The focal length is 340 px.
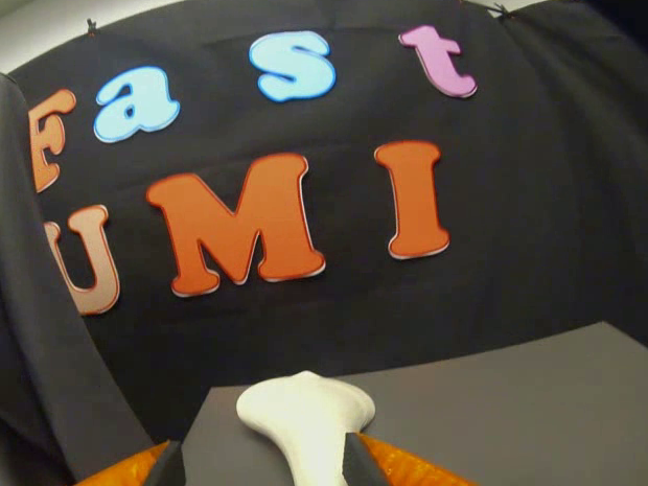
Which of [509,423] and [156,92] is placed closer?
[509,423]

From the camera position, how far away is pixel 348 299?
2.914ft

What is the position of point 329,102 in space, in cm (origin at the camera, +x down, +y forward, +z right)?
(-42.0, 82.4, 3.1)

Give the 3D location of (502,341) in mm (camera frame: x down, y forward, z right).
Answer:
(325, 968, 596)

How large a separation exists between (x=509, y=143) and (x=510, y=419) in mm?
952

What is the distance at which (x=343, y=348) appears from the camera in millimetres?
901

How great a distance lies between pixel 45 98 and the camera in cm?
72.7

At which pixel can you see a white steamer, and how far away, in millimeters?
(314, 439), 190 millimeters

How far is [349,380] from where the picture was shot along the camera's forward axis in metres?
0.342

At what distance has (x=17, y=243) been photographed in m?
0.143

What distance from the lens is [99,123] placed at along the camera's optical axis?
749 mm

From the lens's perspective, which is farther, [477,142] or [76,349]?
[477,142]

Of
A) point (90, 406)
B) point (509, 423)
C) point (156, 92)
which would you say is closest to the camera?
point (90, 406)

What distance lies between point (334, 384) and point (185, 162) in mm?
719

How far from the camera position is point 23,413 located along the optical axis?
11.6 centimetres

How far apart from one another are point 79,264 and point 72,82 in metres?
0.682

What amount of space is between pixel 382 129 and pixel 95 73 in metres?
0.849

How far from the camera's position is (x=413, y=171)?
0.878 m
